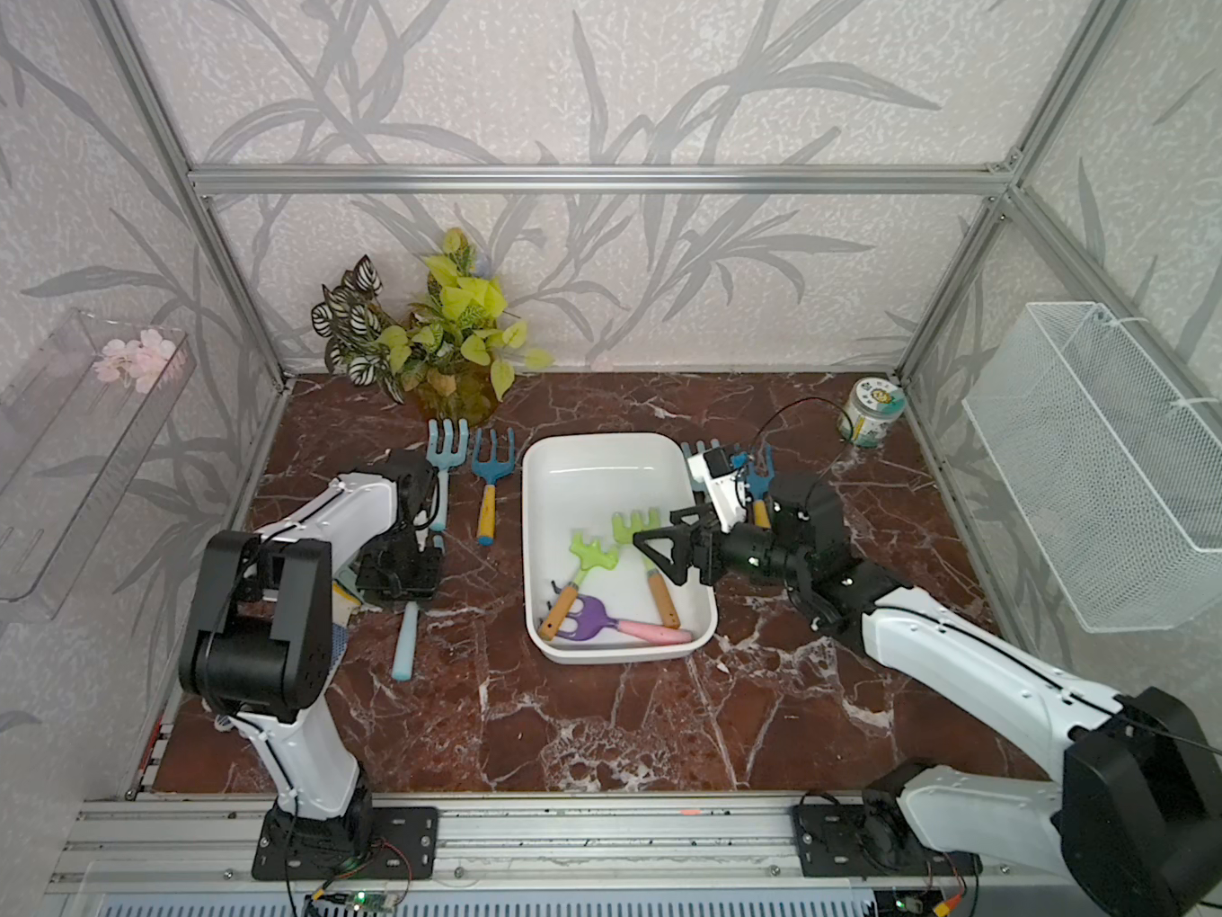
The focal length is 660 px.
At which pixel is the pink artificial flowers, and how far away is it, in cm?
(148, 360), 77.2 cm
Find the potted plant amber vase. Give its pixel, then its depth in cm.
(452, 360), 100.8 cm
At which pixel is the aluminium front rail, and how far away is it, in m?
(143, 845), 0.769 m
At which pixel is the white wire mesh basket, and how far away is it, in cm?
(1111, 523), 78.7 cm
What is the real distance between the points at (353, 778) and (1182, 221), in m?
1.064
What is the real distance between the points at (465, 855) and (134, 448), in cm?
57.4
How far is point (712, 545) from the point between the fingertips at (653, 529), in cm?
11.0
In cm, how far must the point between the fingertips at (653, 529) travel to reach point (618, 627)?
17.8
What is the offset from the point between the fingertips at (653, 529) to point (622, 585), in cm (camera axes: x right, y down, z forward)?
-2.5, 10.5, 15.2
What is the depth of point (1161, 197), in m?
0.753
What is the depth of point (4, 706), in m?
0.680
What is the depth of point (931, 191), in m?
1.008
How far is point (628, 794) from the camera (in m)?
0.787
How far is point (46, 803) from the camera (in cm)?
72.6
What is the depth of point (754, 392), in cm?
120.5
